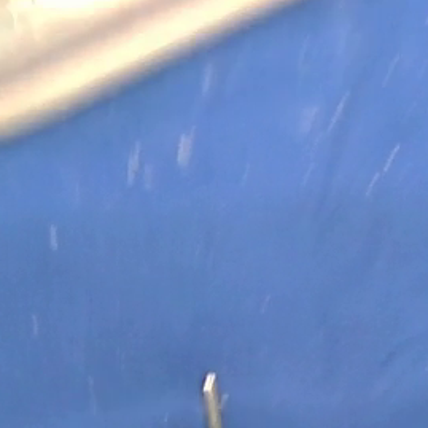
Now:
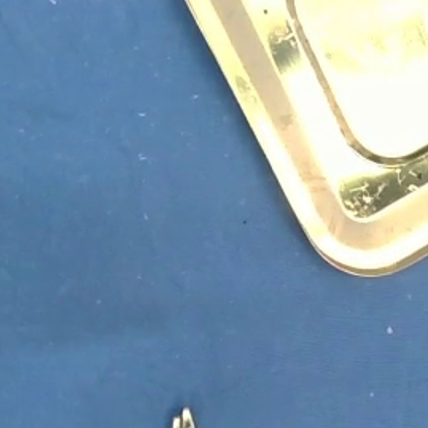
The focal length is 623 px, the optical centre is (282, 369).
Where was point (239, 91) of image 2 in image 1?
out of view
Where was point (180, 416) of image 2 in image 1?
out of view
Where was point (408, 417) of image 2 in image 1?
[90, 349]
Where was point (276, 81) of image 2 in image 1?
out of view
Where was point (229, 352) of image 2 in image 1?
out of view
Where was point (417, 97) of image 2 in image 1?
out of view
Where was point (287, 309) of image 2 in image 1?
out of view
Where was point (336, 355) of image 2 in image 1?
out of view
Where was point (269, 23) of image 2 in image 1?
out of view
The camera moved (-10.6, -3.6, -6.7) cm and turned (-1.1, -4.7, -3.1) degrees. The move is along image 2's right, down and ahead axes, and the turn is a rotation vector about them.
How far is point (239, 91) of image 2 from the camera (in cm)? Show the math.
Same point in image 1: out of view, so can't triangulate
Depth ~ 23.4 cm
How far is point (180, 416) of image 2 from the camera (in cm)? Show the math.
Same point in image 1: out of view, so can't triangulate
Depth ~ 25.9 cm
